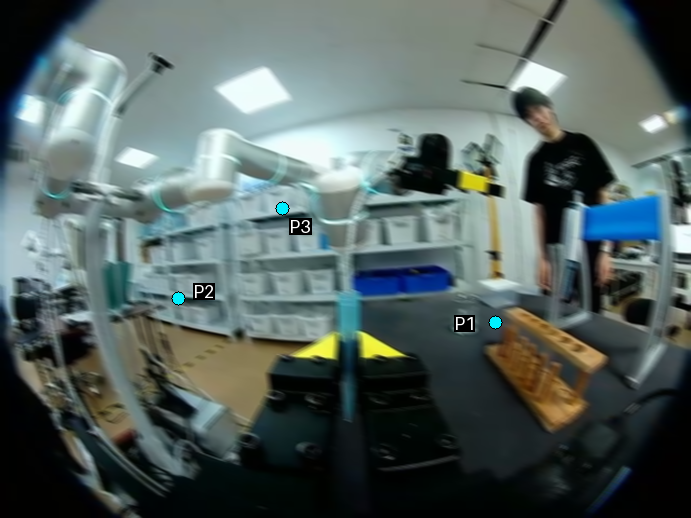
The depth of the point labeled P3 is 2.16 metres.
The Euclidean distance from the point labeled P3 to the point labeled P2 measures 2.26 metres.
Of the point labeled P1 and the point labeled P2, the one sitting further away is the point labeled P2.
